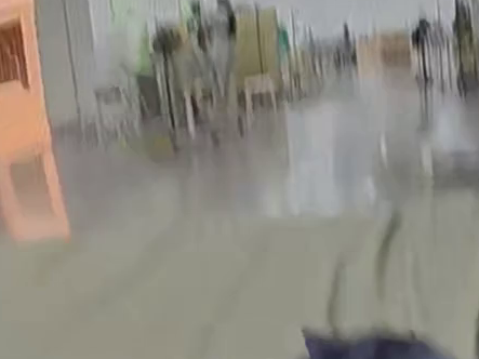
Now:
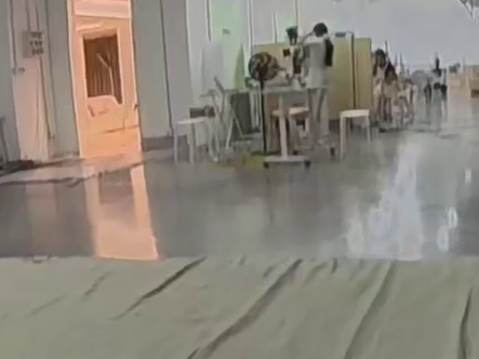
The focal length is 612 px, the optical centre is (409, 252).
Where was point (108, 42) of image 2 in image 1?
[13, 30]
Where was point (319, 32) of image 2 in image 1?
[221, 3]
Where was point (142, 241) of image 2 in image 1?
[56, 232]
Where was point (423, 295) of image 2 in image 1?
[302, 244]
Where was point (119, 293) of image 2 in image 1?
[10, 269]
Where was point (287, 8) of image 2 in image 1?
out of view
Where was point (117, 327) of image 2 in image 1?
[6, 301]
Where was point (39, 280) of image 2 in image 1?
out of view
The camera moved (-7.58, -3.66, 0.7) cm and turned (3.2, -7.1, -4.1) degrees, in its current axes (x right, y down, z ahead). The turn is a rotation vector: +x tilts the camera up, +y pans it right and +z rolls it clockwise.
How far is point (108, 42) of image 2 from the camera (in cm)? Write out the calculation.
In image 1: (13, 30)
Lens distortion: too large to triangulate
Estimated depth ≈ 726.8 cm
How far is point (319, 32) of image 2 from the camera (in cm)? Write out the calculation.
In image 1: (221, 3)
Lens distortion: too large to triangulate
Estimated depth ≈ 724.0 cm
